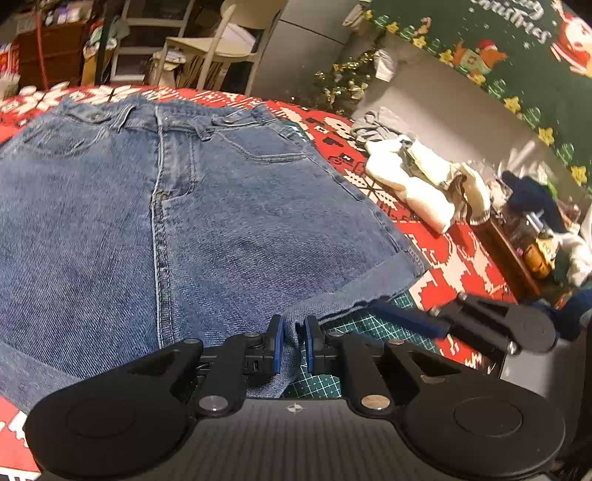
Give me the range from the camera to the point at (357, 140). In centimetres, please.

46.5

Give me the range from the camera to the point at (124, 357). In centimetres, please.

12.4

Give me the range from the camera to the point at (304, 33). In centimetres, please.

126.0

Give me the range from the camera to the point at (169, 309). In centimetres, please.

15.2

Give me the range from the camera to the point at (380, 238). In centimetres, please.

29.0

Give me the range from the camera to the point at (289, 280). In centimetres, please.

20.9

